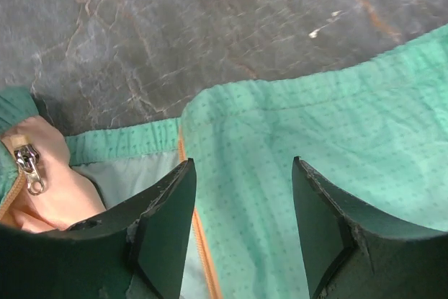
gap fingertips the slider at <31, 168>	12 centimeters.
